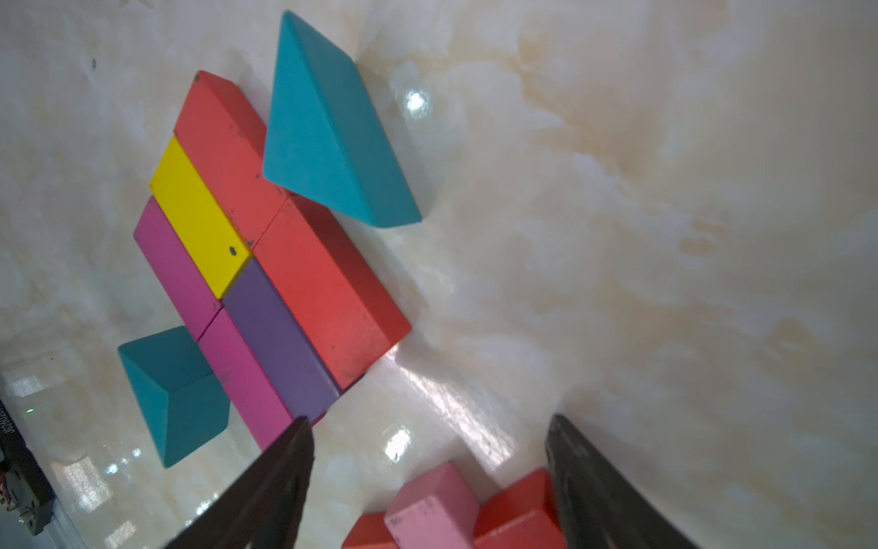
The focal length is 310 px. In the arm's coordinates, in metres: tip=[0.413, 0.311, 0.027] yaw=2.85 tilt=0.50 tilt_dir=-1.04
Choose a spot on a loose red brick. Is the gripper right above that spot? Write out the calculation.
Loose red brick: pixel (517, 518)
Going straight down, the gripper lands at: (447, 409)
Error right in the picture ≈ 0.027 m
Error up in the picture ≈ -0.020 m
Picture right, in the arm's axes = (cos(yaw), sin(yaw)) = (cos(2.85), sin(2.85)) = (-0.958, 0.287)
Picture up, in the arm's axes = (-sin(yaw), cos(yaw)) = (-0.287, -0.958)
Move = error right × picture right + error up × picture up = 0.027 × (-0.958, 0.287) + (-0.020) × (-0.287, -0.958) = (-0.020, 0.027) m
Goal = tip + move = (0.413, 0.311) + (-0.020, 0.027) = (0.393, 0.338) m
Length of the move = √((-0.020)² + 0.027²) = 0.034 m
Lined up (within 0.02 m)? 0.034 ≥ 0.02, so no
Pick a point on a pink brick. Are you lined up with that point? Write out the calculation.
Pink brick: pixel (433, 504)
Going straight down, the gripper lands at: (447, 409)
Error right in the picture ≈ 0.000 m
Error up in the picture ≈ -0.024 m
Picture right, in the arm's axes = (cos(yaw), sin(yaw)) = (cos(2.85), sin(2.85)) = (-0.958, 0.287)
Picture up, in the arm's axes = (-sin(yaw), cos(yaw)) = (-0.287, -0.958)
Move = error right × picture right + error up × picture up = 0.000 × (-0.958, 0.287) + (-0.024) × (-0.287, -0.958) = (0.007, 0.023) m
Goal = tip + move = (0.413, 0.311) + (0.007, 0.023) = (0.420, 0.334) m
Length of the move = √(0.007² + 0.023²) = 0.024 m
Lined up (within 0.02 m)? 0.024 ≥ 0.02, so no
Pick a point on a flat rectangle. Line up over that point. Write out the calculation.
Flat rectangle: pixel (266, 284)
Going straight down, the gripper lands at: (447, 409)
Error right in the picture ≈ -0.067 m
Error up in the picture ≈ 0.039 m
Picture right, in the arm's axes = (cos(yaw), sin(yaw)) = (cos(2.85), sin(2.85)) = (-0.958, 0.287)
Picture up, in the arm's axes = (-sin(yaw), cos(yaw)) = (-0.287, -0.958)
Move = error right × picture right + error up × picture up = -0.067 × (-0.958, 0.287) + 0.039 × (-0.287, -0.958) = (0.053, -0.057) m
Goal = tip + move = (0.413, 0.311) + (0.053, -0.057) = (0.466, 0.254) m
Length of the move = √(0.053² + (-0.057)²) = 0.078 m
Lined up before the move (within 0.02 m)? 0.078 ≥ 0.02, so no
